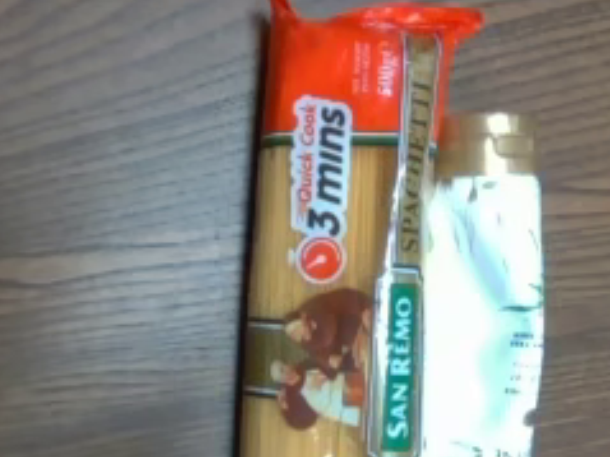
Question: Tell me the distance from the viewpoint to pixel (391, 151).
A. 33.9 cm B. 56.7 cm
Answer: A

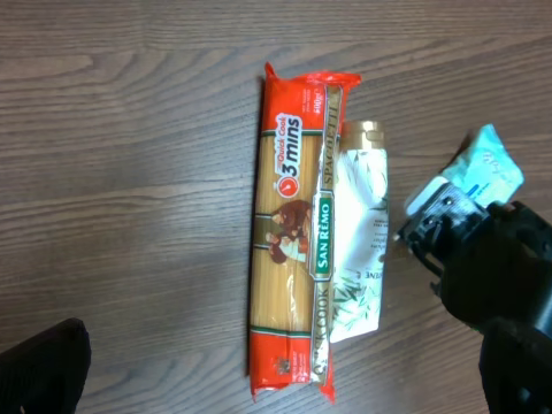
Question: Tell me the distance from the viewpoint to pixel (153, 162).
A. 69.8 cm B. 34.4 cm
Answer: B

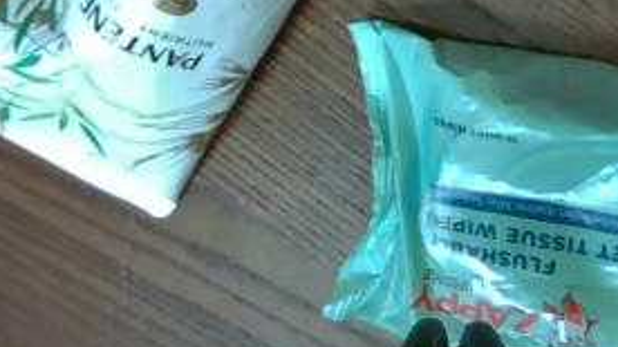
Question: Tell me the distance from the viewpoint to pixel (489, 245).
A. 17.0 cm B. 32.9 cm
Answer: A

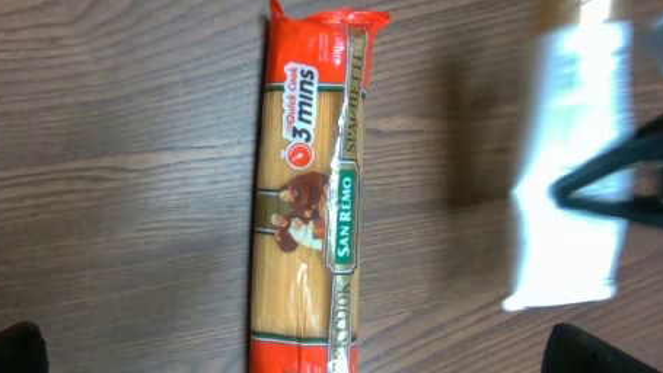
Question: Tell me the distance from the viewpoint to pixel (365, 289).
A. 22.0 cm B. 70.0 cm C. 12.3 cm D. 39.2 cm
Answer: D

